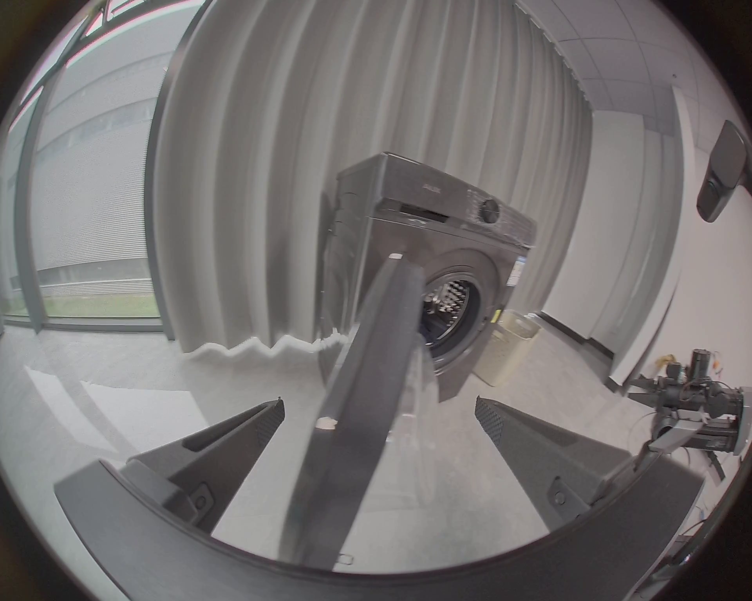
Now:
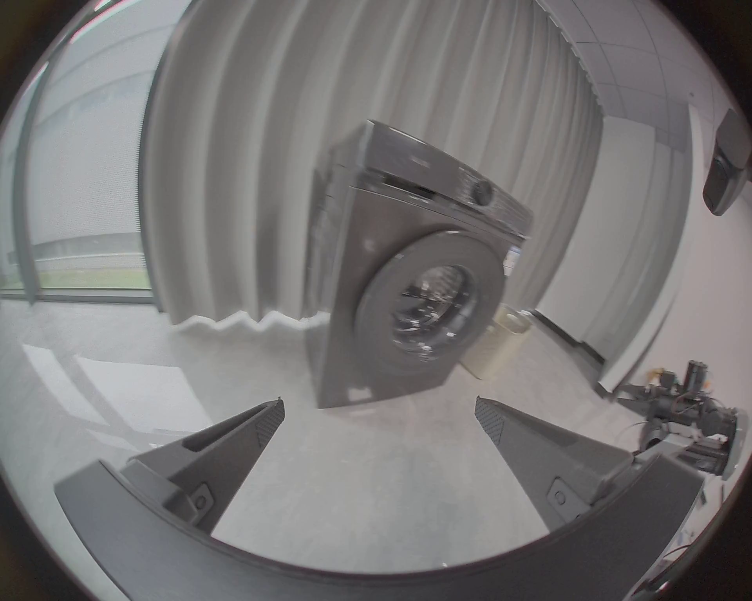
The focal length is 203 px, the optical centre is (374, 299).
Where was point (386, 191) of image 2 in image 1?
[401, 218]
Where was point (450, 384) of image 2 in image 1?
[464, 393]
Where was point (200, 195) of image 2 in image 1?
[208, 222]
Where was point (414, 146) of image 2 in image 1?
[426, 174]
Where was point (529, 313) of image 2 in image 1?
[535, 316]
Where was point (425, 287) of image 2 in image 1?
[435, 301]
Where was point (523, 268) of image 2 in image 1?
[527, 273]
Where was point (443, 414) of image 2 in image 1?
[461, 424]
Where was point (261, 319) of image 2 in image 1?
[274, 345]
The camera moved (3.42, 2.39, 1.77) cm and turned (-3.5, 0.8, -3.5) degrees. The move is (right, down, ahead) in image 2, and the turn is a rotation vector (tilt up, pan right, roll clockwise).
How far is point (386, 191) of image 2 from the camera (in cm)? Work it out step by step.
In image 1: (401, 218)
Lens distortion: too large to triangulate
Depth by eye ≈ 34.5 cm
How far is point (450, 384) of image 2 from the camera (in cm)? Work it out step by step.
In image 1: (464, 393)
Lens distortion: too large to triangulate
Depth by eye ≈ 95.0 cm
